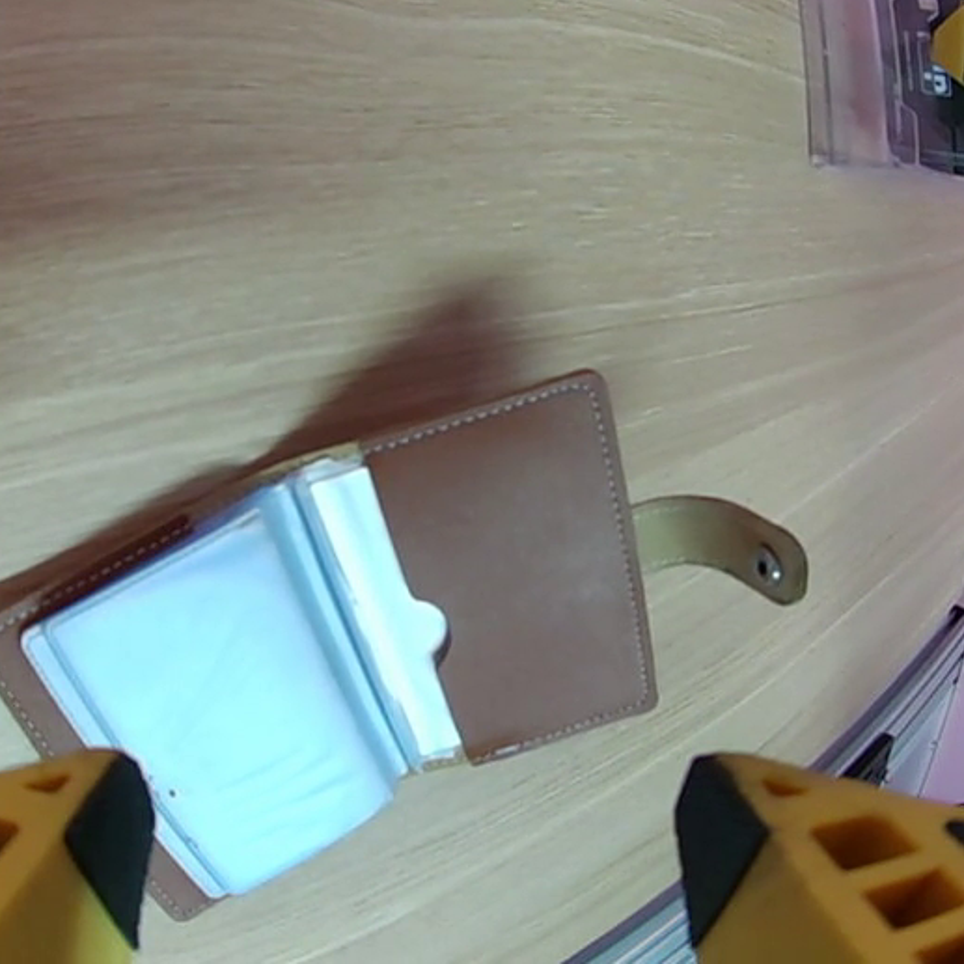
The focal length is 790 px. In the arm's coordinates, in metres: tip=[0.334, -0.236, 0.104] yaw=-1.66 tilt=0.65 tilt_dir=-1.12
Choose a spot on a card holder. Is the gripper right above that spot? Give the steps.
Card holder: pixel (394, 616)
Spot straight below the gripper: (195, 587)
Offset right in the image ≈ 0.050 m
Offset up in the image ≈ -0.017 m
Image right, in the arm's axes = (cos(yaw), sin(yaw)) = (cos(-1.66), sin(-1.66)) = (-0.089, -0.996)
Image up, in the arm's axes = (-sin(yaw), cos(yaw)) = (0.996, -0.089)
Move = offset right * image right + offset up * image up = 0.050 * (-0.089, -0.996) + (-0.017) * (0.996, -0.089) = (-0.021, -0.048) m
New position = tip + move = (0.334, -0.236) + (-0.021, -0.048) = (0.313, -0.284) m
Length of the move = sqrt((-0.021)^2 + (-0.048)^2) = 0.052 m
Lined up (within 0.02 m)? 0.052 >= 0.02, so no
